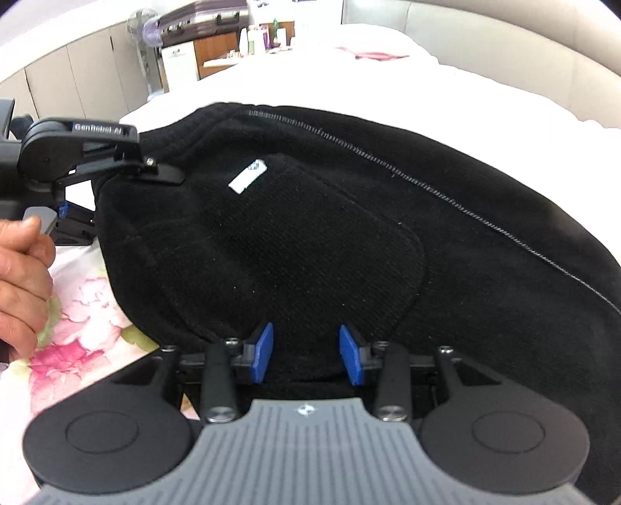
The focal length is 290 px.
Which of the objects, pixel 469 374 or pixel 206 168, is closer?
pixel 469 374

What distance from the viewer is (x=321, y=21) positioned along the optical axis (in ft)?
3.523

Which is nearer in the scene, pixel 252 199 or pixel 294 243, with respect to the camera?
pixel 294 243

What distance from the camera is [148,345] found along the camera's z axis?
157 millimetres

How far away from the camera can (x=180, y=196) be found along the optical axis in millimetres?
201

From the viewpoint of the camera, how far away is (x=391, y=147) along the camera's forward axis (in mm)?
202

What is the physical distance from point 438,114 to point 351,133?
0.798 feet

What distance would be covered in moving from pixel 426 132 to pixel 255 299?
1.014 ft

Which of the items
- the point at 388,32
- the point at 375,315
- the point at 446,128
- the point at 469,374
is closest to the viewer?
the point at 469,374

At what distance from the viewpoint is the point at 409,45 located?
59.0cm

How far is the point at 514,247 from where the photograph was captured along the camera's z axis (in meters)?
0.166

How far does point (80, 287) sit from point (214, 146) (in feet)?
0.525

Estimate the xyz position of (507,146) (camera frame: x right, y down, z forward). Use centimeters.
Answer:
(27.9, -16.3, 31.7)

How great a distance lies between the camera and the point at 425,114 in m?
0.356

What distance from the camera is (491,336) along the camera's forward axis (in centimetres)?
12.8

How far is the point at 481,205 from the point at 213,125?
0.226 m

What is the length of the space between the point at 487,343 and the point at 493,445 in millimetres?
99

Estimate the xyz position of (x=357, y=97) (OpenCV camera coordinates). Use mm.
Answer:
(78, -264, 411)

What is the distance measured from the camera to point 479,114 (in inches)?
14.90

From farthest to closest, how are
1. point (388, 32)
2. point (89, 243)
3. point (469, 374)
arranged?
point (388, 32)
point (89, 243)
point (469, 374)

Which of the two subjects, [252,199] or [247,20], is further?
[247,20]

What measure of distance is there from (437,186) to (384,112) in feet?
0.764

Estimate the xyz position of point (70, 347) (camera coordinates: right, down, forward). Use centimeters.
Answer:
(-16.8, 6.0, 14.8)
